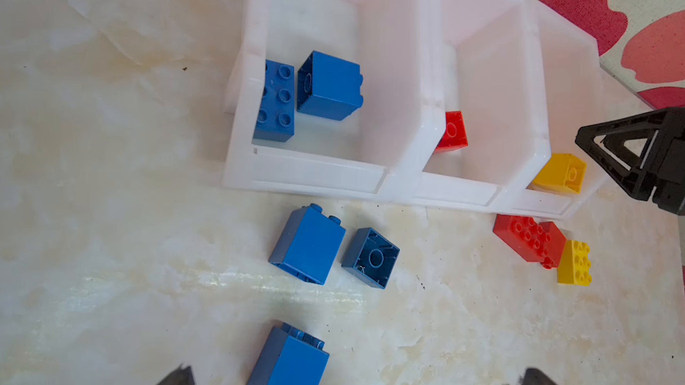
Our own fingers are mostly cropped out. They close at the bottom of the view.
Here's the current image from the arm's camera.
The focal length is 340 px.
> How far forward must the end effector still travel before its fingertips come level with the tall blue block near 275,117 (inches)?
6.3 inches
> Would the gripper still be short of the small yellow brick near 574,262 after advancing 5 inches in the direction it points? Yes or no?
yes
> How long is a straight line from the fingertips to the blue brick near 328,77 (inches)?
7.4 inches
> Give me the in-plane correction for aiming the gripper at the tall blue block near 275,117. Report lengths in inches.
2.2 inches left and 1.2 inches up
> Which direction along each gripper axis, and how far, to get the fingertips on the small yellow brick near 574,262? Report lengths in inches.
9.7 inches right, 5.8 inches down and 9.6 inches forward
